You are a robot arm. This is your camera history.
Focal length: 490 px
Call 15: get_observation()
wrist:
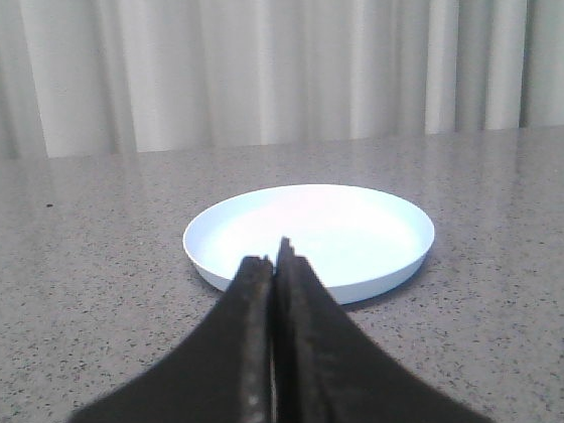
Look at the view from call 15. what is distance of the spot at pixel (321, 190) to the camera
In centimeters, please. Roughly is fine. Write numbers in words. Forty-six centimetres
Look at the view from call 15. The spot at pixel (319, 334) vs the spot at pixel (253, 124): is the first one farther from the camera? No
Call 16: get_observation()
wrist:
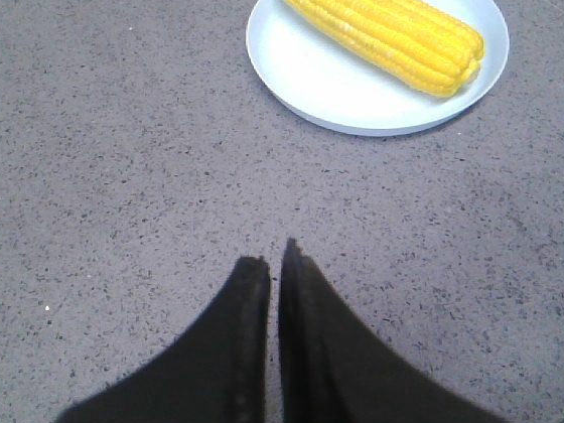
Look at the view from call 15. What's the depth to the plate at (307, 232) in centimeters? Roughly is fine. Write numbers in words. Forty-one centimetres
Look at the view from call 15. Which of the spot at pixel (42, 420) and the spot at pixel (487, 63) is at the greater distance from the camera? The spot at pixel (487, 63)
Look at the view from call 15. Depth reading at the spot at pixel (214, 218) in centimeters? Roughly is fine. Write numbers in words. Forty-one centimetres
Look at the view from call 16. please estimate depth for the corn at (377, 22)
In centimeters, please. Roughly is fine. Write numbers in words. Thirty-two centimetres
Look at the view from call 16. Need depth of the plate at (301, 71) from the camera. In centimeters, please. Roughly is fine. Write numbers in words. Thirty-five centimetres
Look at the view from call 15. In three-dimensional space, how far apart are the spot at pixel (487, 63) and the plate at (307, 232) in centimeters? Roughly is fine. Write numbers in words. Forty-six centimetres
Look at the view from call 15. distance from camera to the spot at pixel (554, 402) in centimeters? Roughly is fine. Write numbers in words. Twenty-three centimetres
